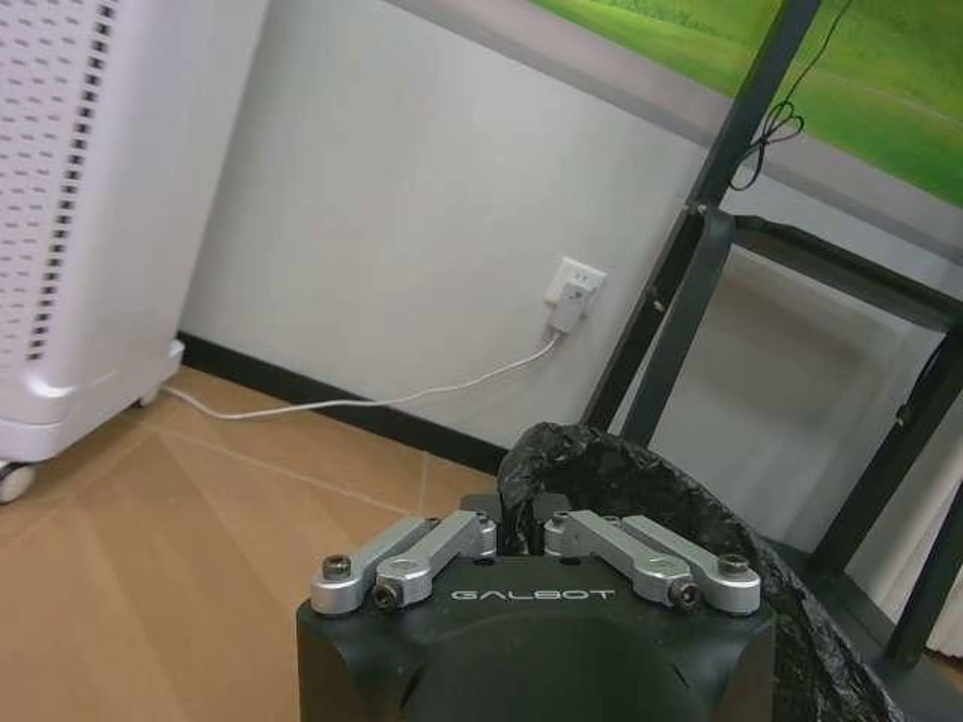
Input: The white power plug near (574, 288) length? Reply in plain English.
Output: It's 12.5 cm long.
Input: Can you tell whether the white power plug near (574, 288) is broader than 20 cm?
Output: No.
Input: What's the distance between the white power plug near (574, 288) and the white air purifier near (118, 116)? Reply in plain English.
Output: Looks like 70.5 cm.
